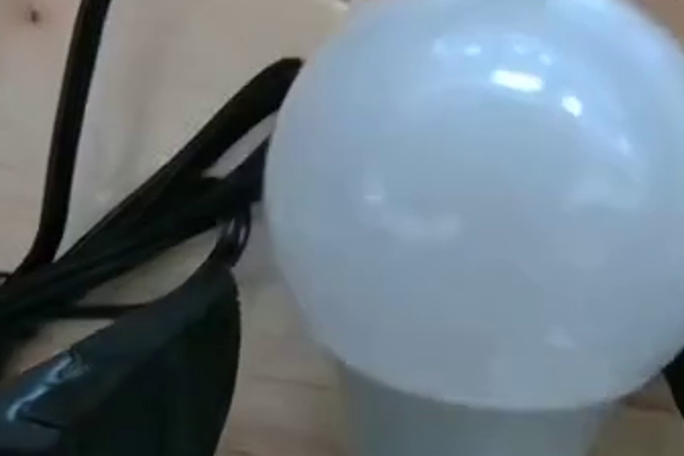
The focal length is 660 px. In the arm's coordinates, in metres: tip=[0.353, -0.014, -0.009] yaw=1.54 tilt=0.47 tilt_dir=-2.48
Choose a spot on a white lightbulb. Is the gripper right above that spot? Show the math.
White lightbulb: at (501, 218)
Where the gripper would land: (455, 291)
Gap right in the picture ~ 0.014 m
Gap up in the picture ~ 0.015 m
Picture right, in the arm's axes = (cos(yaw), sin(yaw)) = (cos(1.54), sin(1.54)) = (0.031, 1.000)
Picture up, in the arm's axes = (-sin(yaw), cos(yaw)) = (-1.000, 0.031)
Move = gap right * picture right + gap up * picture up = 0.014 * (0.031, 1.000) + 0.015 * (-1.000, 0.031) = (-0.015, 0.014) m
Goal = tip + move = (0.353, -0.014) + (-0.015, 0.014) = (0.338, 0.000) m
Length of the move = sqrt((-0.015)**2 + 0.014**2) = 0.021 m
Lined up (within 0.02 m)? 0.021 >= 0.02, so no
